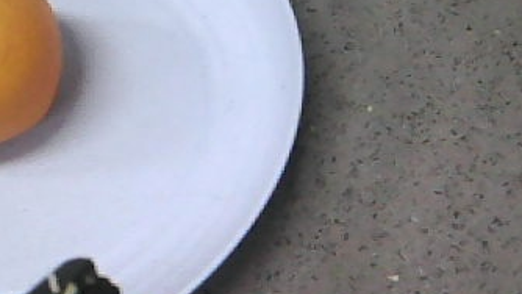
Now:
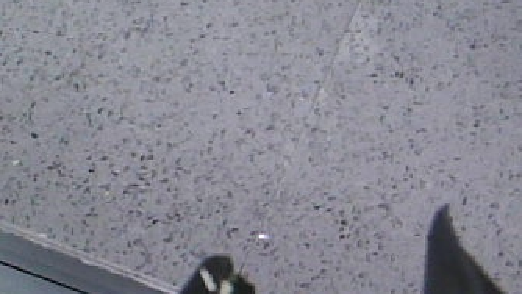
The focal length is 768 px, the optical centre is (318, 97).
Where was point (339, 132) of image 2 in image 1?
hidden
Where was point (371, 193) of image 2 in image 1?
out of view
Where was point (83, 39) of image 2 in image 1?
out of view
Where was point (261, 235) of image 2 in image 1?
out of view
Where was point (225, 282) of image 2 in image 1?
on the gripper
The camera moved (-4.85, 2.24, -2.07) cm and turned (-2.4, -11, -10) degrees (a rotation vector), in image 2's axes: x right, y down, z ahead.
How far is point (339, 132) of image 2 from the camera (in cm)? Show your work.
In image 1: hidden, so can't triangulate
Depth by eye ~ 30.7 cm
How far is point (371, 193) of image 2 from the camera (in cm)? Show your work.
In image 1: out of view, so can't triangulate
Depth by eye ~ 29.4 cm
